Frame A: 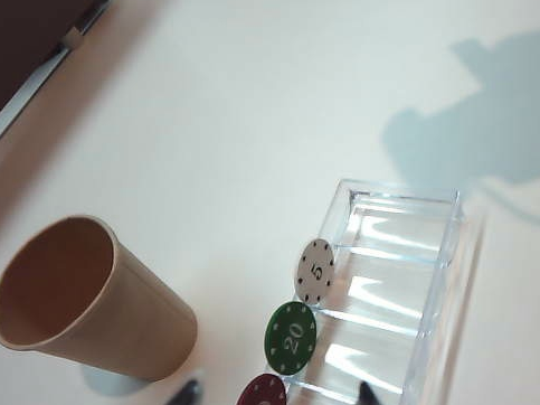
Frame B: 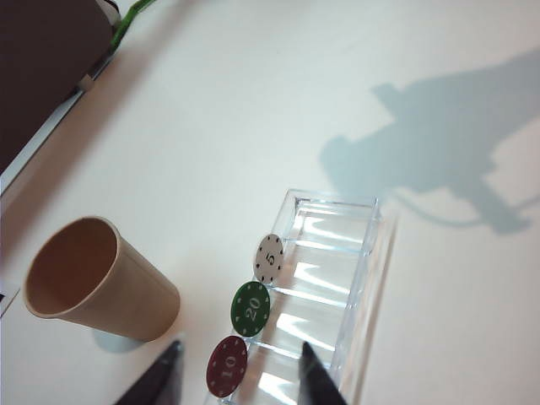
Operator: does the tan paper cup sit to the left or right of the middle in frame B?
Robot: Left.
